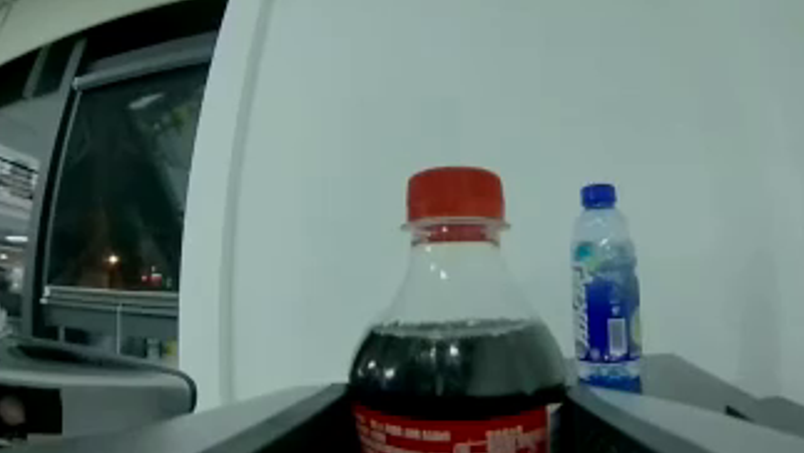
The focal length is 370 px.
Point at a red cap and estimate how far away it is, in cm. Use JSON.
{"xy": [441, 192], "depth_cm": 9.9}
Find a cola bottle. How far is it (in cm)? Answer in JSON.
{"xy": [456, 377], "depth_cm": 7.8}
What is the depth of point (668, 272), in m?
0.59
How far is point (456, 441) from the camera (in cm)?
7.3
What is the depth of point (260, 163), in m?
0.66
